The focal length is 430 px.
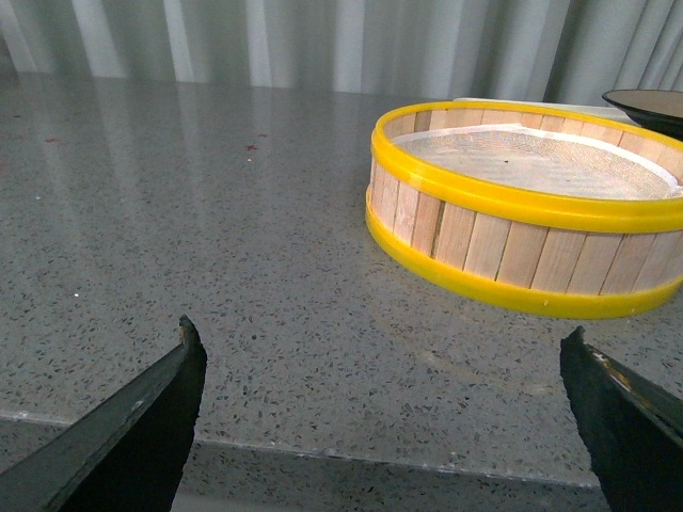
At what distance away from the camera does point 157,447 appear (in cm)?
7.8

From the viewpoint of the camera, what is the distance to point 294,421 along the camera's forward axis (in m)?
0.167

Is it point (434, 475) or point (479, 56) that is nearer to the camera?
point (434, 475)

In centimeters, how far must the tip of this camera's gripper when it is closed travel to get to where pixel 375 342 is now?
10.7

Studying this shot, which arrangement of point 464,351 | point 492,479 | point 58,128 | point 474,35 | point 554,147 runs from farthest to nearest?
point 474,35 → point 58,128 → point 554,147 → point 464,351 → point 492,479

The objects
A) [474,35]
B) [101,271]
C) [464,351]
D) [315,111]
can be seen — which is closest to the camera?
[464,351]

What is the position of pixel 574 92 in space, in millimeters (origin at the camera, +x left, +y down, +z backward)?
(-397, -289, -717)

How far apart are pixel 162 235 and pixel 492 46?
26.04 inches

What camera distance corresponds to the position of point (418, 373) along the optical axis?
0.191 metres

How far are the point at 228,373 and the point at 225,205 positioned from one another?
7.06 inches

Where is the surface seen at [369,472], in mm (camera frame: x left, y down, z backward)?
(-11, 78, -157)

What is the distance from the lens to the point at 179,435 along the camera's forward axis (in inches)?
3.39

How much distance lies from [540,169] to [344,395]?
0.904ft

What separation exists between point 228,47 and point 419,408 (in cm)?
75.2

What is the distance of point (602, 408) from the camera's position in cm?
8.5

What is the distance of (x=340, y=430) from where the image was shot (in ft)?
0.541

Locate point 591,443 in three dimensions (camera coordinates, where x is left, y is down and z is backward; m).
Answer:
(-0.053, 0.038, -0.089)

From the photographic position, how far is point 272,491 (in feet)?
0.545

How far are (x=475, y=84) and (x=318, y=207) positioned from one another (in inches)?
21.44

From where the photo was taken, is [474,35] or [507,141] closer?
[507,141]

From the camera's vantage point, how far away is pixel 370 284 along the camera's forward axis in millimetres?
250

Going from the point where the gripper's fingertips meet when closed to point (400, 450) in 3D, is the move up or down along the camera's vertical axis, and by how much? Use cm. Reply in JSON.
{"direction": "down", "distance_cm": 4.9}

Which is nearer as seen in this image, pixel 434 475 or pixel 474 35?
pixel 434 475

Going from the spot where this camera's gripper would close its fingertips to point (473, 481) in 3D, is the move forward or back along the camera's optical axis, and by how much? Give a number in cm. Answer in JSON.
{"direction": "forward", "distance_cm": 5.2}

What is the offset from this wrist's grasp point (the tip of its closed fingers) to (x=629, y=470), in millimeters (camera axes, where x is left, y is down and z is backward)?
(-45, 18, 22)

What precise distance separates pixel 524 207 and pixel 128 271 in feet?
0.725

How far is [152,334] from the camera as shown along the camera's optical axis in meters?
0.206
